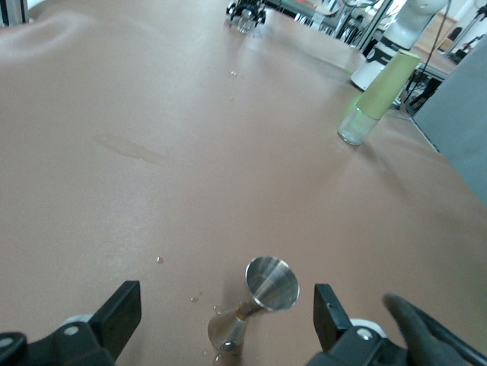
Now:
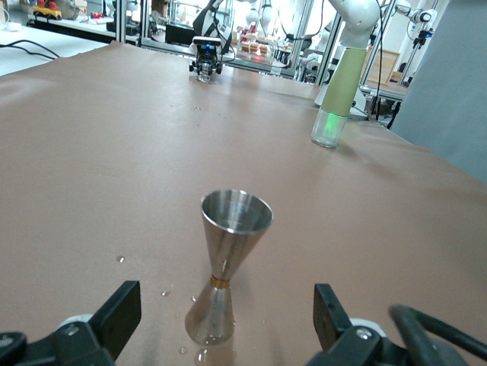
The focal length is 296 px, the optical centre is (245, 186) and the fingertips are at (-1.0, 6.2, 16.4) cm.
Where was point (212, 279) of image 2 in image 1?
[238, 312]
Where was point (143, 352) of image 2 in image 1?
[170, 352]
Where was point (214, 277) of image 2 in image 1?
[240, 311]
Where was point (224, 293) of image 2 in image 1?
[243, 324]
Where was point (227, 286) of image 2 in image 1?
[247, 320]
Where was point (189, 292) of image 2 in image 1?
[214, 301]
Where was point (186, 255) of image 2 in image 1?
[212, 262]
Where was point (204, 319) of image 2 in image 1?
[224, 334]
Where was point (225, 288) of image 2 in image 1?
[246, 321]
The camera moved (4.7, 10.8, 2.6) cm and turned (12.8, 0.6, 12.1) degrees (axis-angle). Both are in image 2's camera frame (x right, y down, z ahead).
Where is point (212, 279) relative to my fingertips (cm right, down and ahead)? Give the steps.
Same point in image 1: (238, 312)
Lens distortion: small
Corrected for the turn = (238, 312) rotated by (-12.8, -0.6, -12.1) degrees = (272, 398)
Shift in y = 398 − 279 = 119 px
Pixels from centre = 398 − 186 = 212 px
Depth = (focal length × move down − pixels from centre × move ahead) ÷ shift = (296 × 10.8 − 212 × 2.6) ÷ 119 = (3196.8 − 551.2) ÷ 119 = 2645.6 ÷ 119 = 22.2 cm
Right of the camera = (x − centre x) × depth ÷ focal length = (212 − 245) × 22.2 ÷ 296 = -2.5 cm
Down from the camera = (y − centre y) × depth ÷ focal length = (279 − 186) × 22.2 ÷ 296 = 7.0 cm
From the fingertips = (right, down, depth) − fingertips = (-2.5, 7.0, 22.2) − (-1.0, 6.2, 16.4) = (-1.5, 0.8, 5.8) cm
Between the fingers? no
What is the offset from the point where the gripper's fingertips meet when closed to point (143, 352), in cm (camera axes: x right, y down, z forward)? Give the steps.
Same point in image 1: (170, 352)
Lens distortion: small
Corrected for the turn = (170, 352) rotated by (-12.8, -0.6, -12.1) degrees = (204, 469)
Shift in y = 469 − 352 = 117 px
Pixels from centre = 469 − 186 = 283 px
Depth = (focal length × move down − pixels from centre × move ahead) ÷ shift = (296 × 10.8 − 283 × 2.6) ÷ 117 = (3196.8 − 735.8) ÷ 117 = 2461 ÷ 117 = 21.0 cm
Right of the camera ≈ -7.4 cm
Down from the camera ≈ 11.9 cm
From the fingertips = (right, down, depth) − fingertips = (-7.4, 11.9, 21.0) − (-1.0, 6.2, 16.4) = (-6.4, 5.7, 4.6) cm
Between the fingers? no
